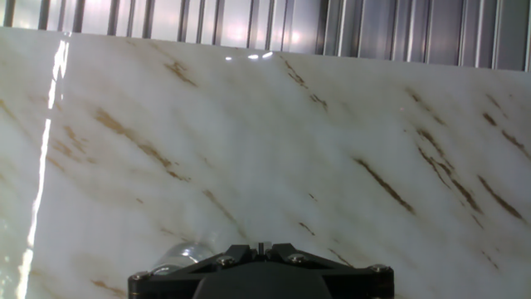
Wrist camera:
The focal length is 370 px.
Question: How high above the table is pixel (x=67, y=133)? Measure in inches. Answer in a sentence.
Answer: It's 0.0 inches up.

